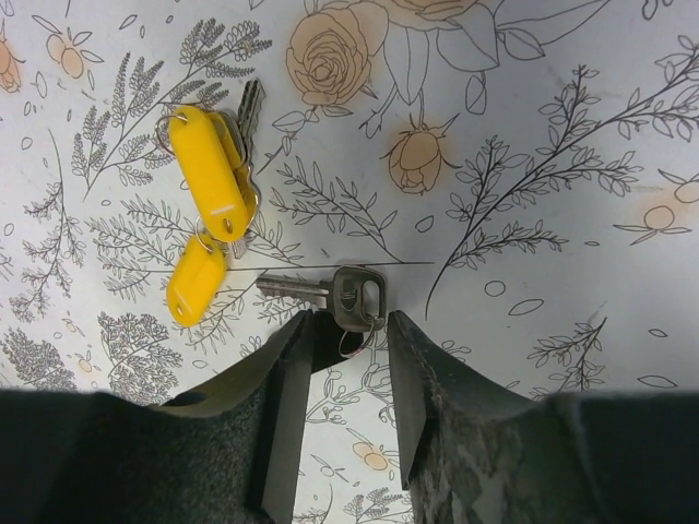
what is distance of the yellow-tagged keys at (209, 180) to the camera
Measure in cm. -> 14.9 centimeters
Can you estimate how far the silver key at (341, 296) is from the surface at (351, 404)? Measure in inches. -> 2.1 inches
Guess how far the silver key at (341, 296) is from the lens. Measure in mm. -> 155 millimeters
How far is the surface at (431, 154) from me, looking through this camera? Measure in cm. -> 12.7 centimeters
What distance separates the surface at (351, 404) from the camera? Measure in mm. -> 180 millimeters
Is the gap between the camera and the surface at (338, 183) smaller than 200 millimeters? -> Yes
